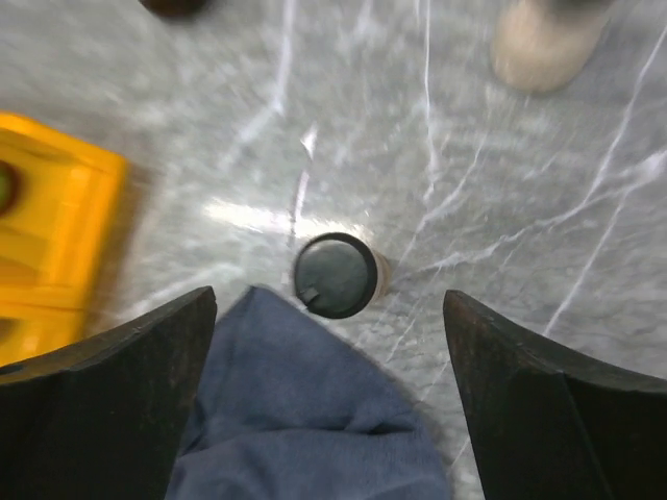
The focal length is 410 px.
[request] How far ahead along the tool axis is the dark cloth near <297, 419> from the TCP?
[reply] 9 millimetres
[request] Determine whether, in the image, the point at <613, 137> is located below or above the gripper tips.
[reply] above
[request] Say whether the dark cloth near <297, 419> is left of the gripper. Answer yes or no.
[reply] yes
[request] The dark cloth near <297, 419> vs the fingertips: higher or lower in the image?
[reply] lower
